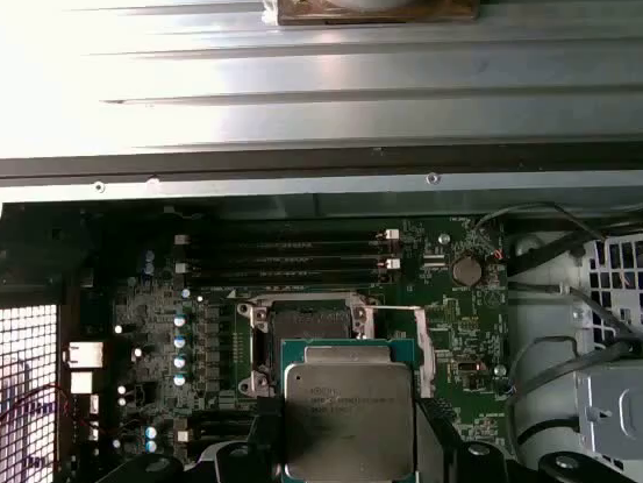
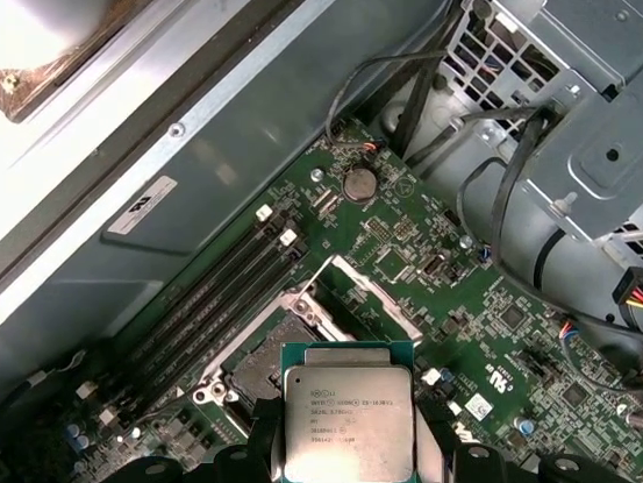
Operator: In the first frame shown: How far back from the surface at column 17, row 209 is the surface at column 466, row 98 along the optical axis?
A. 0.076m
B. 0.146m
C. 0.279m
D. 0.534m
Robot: B
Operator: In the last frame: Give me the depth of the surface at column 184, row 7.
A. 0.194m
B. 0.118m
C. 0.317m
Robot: C
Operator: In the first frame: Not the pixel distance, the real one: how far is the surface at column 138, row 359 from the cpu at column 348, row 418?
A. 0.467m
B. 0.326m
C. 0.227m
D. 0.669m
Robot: C
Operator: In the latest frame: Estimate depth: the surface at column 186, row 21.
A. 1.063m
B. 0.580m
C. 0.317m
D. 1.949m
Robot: C
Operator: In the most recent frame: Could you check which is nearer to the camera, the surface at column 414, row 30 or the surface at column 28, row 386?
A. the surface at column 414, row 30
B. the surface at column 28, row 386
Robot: B
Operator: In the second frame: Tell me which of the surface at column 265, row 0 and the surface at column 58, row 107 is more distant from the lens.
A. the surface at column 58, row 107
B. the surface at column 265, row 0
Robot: A
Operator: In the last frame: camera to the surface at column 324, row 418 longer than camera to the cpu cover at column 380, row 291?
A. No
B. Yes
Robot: A
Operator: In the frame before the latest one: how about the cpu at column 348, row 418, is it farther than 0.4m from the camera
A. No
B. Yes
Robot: A
